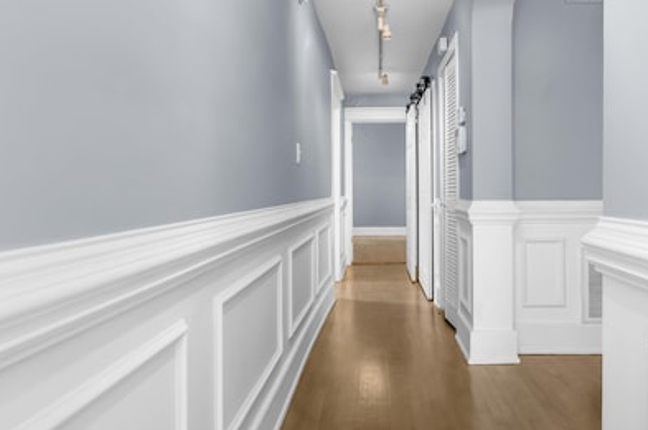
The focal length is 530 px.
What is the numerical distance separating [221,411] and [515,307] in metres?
2.48

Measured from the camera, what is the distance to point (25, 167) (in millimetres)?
820

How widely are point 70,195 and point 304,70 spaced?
9.63 ft

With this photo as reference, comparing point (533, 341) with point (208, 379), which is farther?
point (533, 341)

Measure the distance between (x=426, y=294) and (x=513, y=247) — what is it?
2422 millimetres

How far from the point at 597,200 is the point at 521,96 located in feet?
2.91

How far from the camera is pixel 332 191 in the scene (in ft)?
19.6

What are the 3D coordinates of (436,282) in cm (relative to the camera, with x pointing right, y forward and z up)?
(118, 550, -69)

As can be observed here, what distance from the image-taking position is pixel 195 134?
1.55 metres

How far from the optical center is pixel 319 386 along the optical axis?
10.7ft

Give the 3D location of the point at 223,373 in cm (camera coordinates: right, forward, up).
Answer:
(-31, 181, -50)

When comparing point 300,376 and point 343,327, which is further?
point 343,327

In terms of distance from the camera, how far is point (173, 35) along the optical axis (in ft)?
4.54

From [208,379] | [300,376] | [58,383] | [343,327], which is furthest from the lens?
[343,327]

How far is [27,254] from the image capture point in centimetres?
81

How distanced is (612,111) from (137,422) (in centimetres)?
127

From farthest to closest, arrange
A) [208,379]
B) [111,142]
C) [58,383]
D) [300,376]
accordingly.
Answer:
[300,376] > [208,379] > [111,142] > [58,383]

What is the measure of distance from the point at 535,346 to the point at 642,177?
114 inches

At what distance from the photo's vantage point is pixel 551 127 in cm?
352

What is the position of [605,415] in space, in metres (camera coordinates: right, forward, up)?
(0.68, 1.27, -0.48)

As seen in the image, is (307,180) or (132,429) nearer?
(132,429)

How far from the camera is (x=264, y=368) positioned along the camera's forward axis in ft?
8.00

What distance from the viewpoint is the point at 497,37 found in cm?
336
